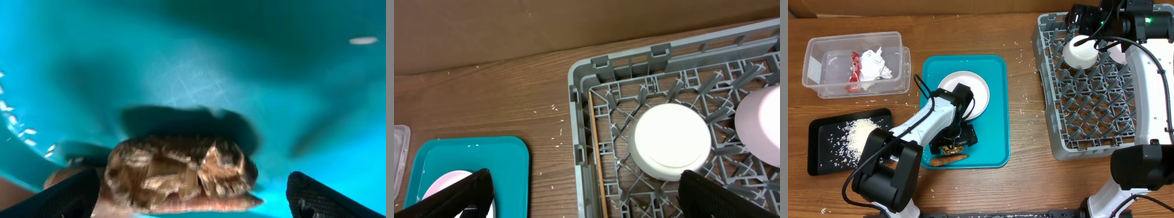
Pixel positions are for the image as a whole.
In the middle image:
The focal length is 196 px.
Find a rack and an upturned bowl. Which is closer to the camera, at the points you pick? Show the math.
Rack: at (593, 66), depth ≈ 33.3 cm
Upturned bowl: at (671, 142), depth ≈ 26.2 cm
Depths: 26.2 < 33.3
Closer: upturned bowl
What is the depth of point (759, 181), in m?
0.30
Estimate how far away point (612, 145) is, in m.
0.36
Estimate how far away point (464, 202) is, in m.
0.07
